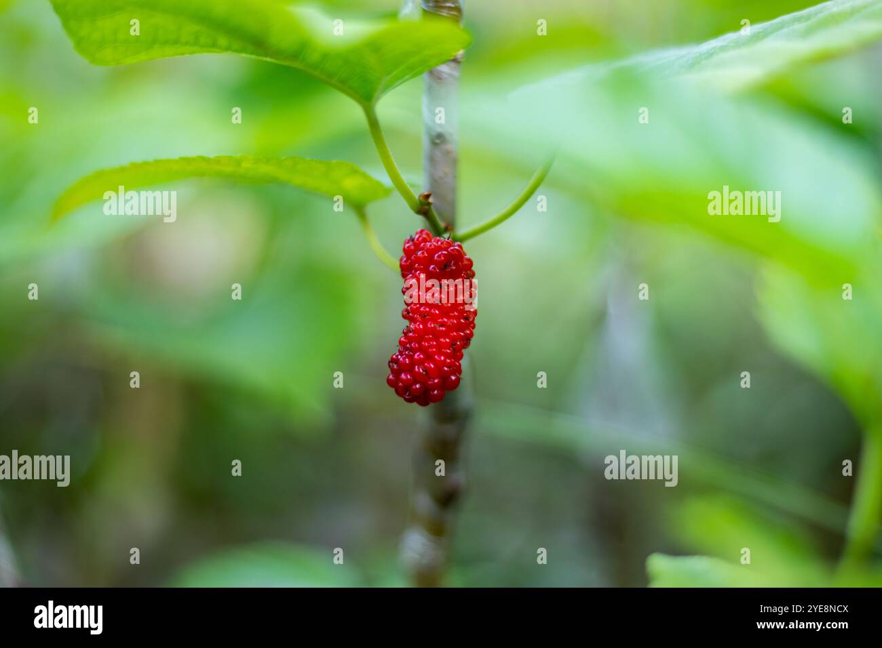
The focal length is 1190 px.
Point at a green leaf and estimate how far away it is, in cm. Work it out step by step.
Pixel: (233, 171)
Edge pixels: (55, 203), (387, 187)
Apparent size = √((387 - 55)² + (203 - 187)²) = 332 px
Real size ≈ 5.7 cm
Distance from the camera = focal length × real size / apparent size = 1190 × 5.7 / 332 = 20.4 cm
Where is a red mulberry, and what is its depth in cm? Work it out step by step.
Pixel: (432, 319)
Edge pixels: (423, 404), (441, 238)
Apparent size = √((441 - 423)² + (404 - 238)²) = 167 px
Real size ≈ 3.0 cm
Distance from the camera = focal length × real size / apparent size = 1190 × 3.0 / 167 = 21.4 cm
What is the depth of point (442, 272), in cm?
21.0
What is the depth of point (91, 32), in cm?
18.6
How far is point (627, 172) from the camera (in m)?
0.15
